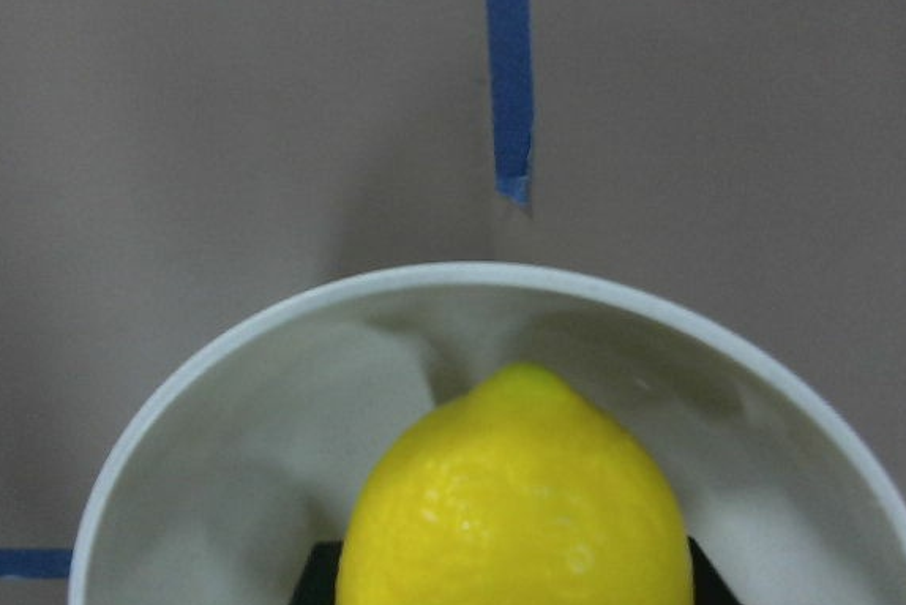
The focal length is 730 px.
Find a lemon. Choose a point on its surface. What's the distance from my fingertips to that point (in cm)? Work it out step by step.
Where the fingertips would meet: at (500, 574), depth ≈ 16.0 cm
Lemon: at (515, 553), depth ≈ 12.2 cm
Forward = object depth − fingertip depth = 12.2 − 16.0 = -3.8 cm
Right of the fingertips ≈ 0.0 cm
Down from the fingertips ≈ -1.7 cm
Total distance = √(forward² + right² + down²) = √((-3.8)² + 0.0² + (-1.7)²) = 4.2 cm
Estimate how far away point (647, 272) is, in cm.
17.8
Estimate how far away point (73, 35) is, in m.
0.188
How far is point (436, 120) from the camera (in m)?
0.179
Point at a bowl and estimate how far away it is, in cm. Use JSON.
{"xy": [242, 463], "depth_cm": 16.5}
